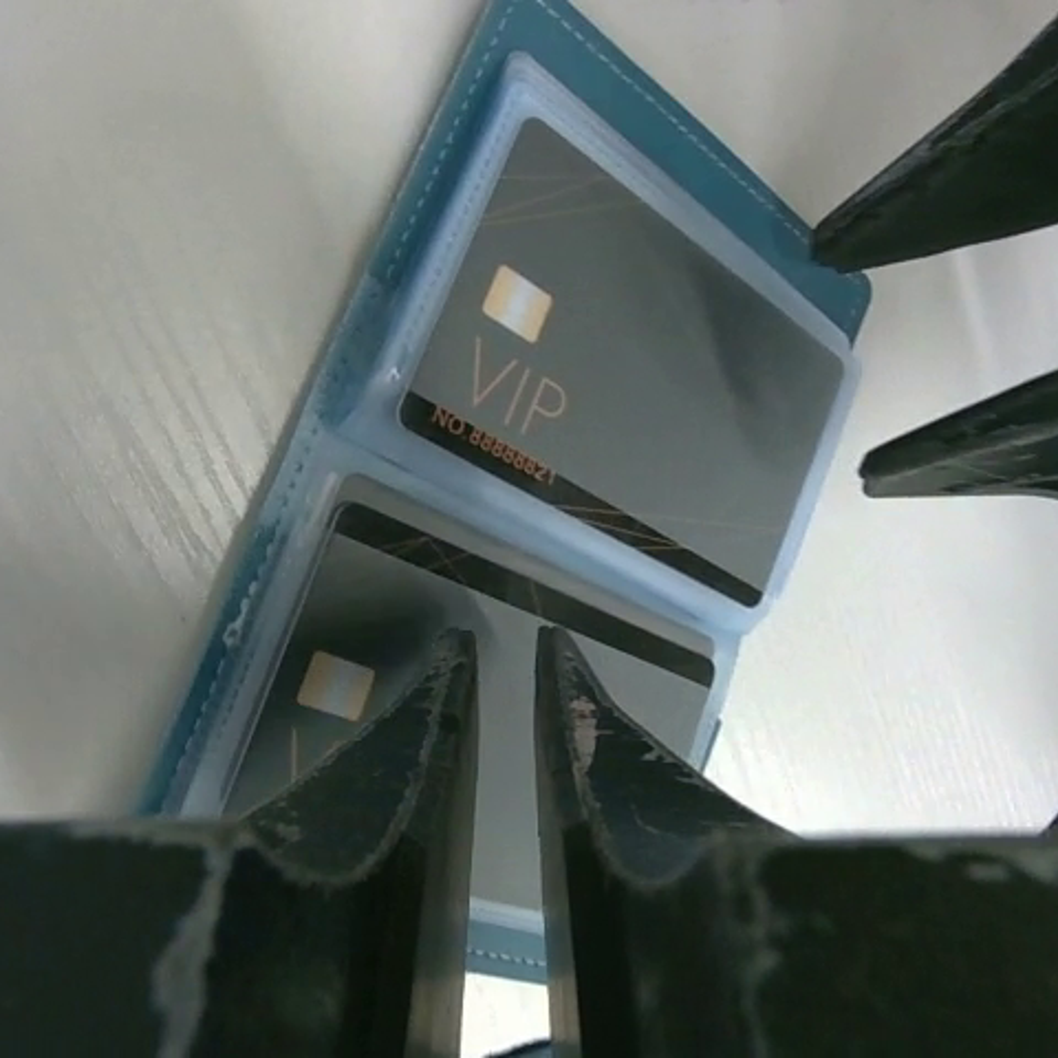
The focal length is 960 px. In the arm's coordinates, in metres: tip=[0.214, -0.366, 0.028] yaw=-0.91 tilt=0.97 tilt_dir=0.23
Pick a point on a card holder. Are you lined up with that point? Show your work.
Card holder: pixel (569, 413)
Spot straight below the gripper: (450, 636)
Error right in the picture ≈ 0.016 m
Error up in the picture ≈ 0.038 m
Picture right, in the arm's axes = (cos(yaw), sin(yaw)) = (cos(-0.91), sin(-0.91)) = (0.614, -0.790)
Picture up, in the arm's axes = (-sin(yaw), cos(yaw)) = (0.790, 0.614)
Move = error right × picture right + error up × picture up = 0.016 × (0.614, -0.790) + 0.038 × (0.790, 0.614) = (0.040, 0.011) m
Goal = tip + move = (0.214, -0.366) + (0.040, 0.011) = (0.254, -0.355) m
Length of the move = √(0.040² + 0.011²) = 0.041 m
Lined up (within 0.02 m)? 0.041 ≥ 0.02, so no
